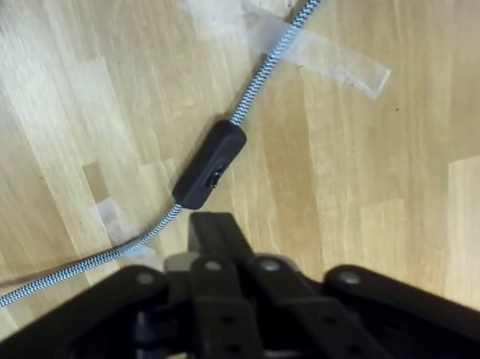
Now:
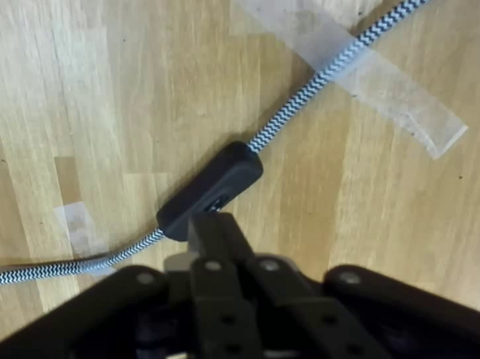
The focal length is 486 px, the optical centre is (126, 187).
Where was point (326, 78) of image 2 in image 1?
[276, 57]
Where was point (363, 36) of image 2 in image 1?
[294, 21]
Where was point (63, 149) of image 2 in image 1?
[88, 158]
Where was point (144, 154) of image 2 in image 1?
[152, 147]
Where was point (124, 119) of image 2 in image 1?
[131, 123]
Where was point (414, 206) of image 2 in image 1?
[369, 140]
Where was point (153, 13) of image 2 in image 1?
[137, 38]
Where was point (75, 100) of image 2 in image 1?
[90, 117]
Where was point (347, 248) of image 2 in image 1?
[328, 185]
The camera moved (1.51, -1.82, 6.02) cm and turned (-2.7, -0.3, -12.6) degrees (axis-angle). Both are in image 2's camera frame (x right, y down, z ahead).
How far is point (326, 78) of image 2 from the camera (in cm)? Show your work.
In image 1: (276, 57)
Lens distortion: small
With the camera's turn undone = (276, 57) rotated by (2.7, 0.3, 12.6) degrees = (308, 69)
Shift in x = 308 - 326 = -18 px
Pixels from centre = 308 - 126 = 182 px
Depth = (focal length * move right - pixels from centre * move ahead) / shift = (486 * 1.51 - 182 * 6.02) / (-18) = (733.86 - 1095.64) / (-18) = -361.78 / (-18) = 20.1 cm
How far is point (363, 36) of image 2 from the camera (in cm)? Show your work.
In image 1: (294, 21)
Lens distortion: small
With the camera's turn undone = (294, 21) rotated by (2.7, 0.3, 12.6) degrees = (335, 37)
Shift in x = 335 - 363 = -28 px
Pixels from centre = 335 - 126 = 209 px
Depth = (focal length * move right - pixels from centre * move ahead) / shift = (486 * 1.51 - 209 * 6.02) / (-28) = (733.86 - 1258.18) / (-28) = -524.32 / (-28) = 18.7 cm
